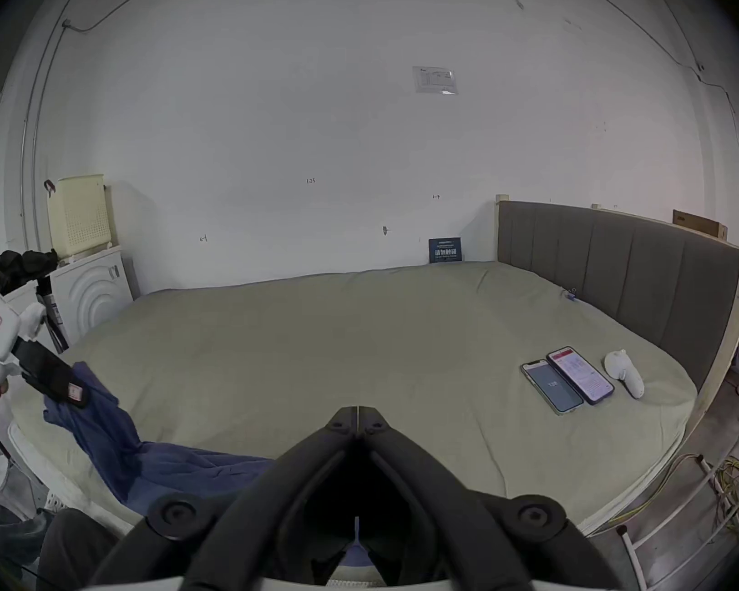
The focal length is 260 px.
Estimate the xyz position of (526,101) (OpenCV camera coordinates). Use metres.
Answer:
(0.916, -1.117, 1.035)

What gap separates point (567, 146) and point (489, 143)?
619 mm

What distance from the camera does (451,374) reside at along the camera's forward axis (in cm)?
47.9

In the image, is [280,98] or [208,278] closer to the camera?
[280,98]

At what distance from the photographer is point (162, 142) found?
978 millimetres

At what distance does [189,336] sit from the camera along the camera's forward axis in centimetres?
67.7

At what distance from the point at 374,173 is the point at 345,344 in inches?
35.48

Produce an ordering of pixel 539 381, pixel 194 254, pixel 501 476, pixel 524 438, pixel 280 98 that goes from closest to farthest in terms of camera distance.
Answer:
1. pixel 501 476
2. pixel 524 438
3. pixel 539 381
4. pixel 280 98
5. pixel 194 254

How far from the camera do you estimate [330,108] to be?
3.399ft

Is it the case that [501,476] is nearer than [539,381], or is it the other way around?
[501,476]

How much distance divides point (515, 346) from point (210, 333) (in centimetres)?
84.0

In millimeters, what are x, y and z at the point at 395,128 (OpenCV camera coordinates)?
(131, -816, 1092)

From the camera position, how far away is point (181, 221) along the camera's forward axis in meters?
1.16

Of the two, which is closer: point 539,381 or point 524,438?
point 524,438

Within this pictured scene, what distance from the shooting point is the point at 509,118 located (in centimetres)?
107.9

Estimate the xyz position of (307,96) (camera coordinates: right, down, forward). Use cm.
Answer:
(-29.3, -97.7, 100.2)

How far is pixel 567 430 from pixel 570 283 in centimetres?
57.7

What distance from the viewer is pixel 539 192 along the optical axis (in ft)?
4.04

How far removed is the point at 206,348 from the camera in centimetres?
61.2

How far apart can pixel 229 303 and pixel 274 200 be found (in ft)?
1.83

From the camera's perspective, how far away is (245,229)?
1.21 meters

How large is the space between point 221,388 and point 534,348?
27.14 inches

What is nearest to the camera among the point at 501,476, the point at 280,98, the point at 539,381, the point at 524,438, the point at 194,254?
the point at 501,476
